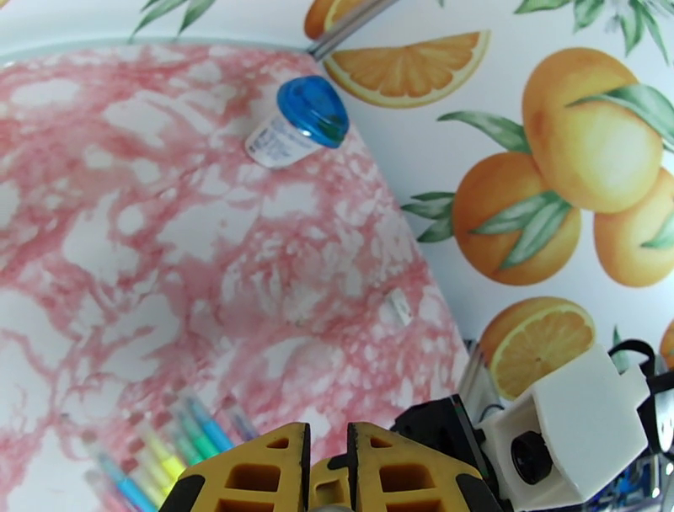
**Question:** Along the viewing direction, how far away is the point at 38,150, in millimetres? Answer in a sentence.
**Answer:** The camera is separated from the point at 38,150 by 221 mm.

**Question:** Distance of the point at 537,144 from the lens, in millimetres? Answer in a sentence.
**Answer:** The estimated depth of the point at 537,144 from the camera is 530 mm.

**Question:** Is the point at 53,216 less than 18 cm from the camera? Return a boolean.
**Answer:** false

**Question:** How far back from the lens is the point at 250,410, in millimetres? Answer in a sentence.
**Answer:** The point at 250,410 appears at a camera distance of 312 mm.

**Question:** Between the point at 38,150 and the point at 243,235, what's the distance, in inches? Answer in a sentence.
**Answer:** The direct distance between the point at 38,150 and the point at 243,235 works out to 9.5 in.

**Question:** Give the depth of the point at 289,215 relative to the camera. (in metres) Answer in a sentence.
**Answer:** The range from the camera to the point at 289,215 is 0.439 m.

